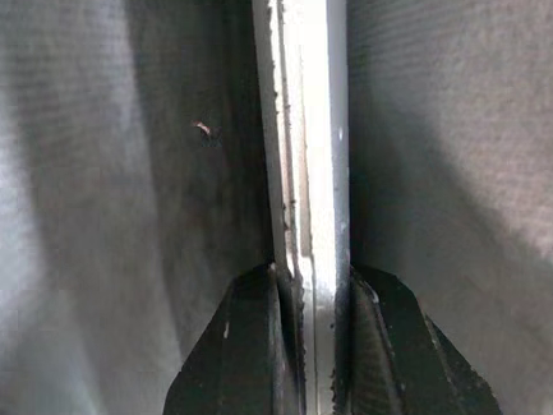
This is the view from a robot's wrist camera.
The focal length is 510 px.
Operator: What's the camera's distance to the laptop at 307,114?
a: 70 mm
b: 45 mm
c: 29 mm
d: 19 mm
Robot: a
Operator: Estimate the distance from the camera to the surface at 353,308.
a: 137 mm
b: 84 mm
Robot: b
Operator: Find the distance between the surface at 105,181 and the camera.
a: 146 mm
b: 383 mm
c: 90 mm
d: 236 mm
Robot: c
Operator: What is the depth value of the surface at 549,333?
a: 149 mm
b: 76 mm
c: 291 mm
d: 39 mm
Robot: b
